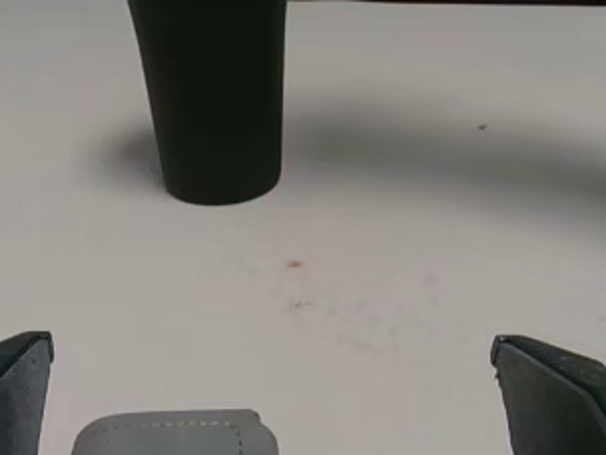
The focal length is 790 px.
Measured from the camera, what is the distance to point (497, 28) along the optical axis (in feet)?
1.94

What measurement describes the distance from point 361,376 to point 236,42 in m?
0.15

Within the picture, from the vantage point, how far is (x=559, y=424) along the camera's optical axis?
0.333 ft

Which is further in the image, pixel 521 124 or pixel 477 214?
pixel 521 124

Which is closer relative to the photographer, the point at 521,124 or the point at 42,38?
the point at 521,124

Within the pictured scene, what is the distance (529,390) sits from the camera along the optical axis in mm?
110

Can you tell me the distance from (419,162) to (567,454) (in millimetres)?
313

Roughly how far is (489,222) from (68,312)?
18.4 cm

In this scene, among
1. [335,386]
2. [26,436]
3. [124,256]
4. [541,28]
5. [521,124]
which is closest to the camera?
[26,436]

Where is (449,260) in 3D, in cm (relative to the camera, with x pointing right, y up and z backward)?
(5.9, -1.4, -32.7)

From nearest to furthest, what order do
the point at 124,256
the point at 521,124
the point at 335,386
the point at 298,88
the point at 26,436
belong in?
1. the point at 26,436
2. the point at 335,386
3. the point at 124,256
4. the point at 521,124
5. the point at 298,88

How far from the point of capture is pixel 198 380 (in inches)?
10.38

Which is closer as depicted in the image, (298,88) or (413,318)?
(413,318)

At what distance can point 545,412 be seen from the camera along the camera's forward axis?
0.10 metres

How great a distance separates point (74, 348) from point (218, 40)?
0.14 metres

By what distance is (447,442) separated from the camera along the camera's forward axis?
9.38 inches

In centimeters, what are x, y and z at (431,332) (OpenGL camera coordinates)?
(4.5, -3.8, -28.6)

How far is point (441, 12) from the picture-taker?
2.079ft

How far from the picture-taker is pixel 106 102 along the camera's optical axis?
496 millimetres

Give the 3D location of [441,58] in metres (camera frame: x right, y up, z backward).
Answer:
(0.090, 0.111, -0.539)

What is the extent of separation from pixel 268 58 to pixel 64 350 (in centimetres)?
15.6

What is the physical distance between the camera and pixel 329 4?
0.67 metres

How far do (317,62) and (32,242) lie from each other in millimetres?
267
